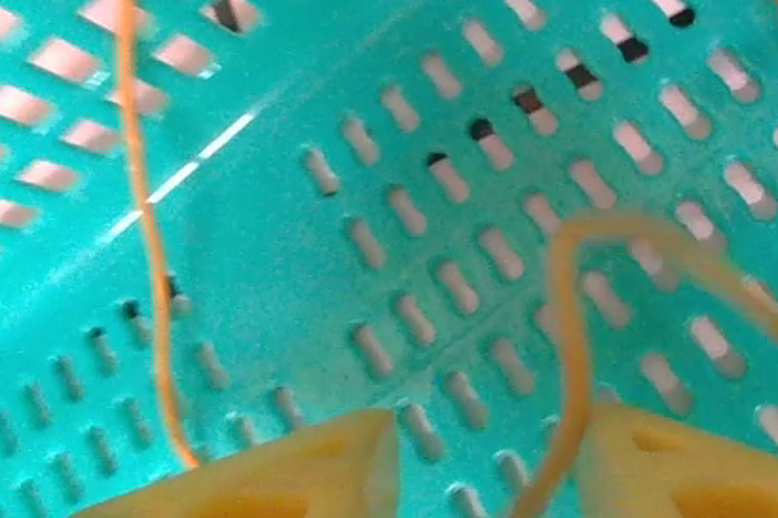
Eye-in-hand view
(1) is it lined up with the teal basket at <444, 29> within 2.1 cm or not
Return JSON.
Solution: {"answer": false}
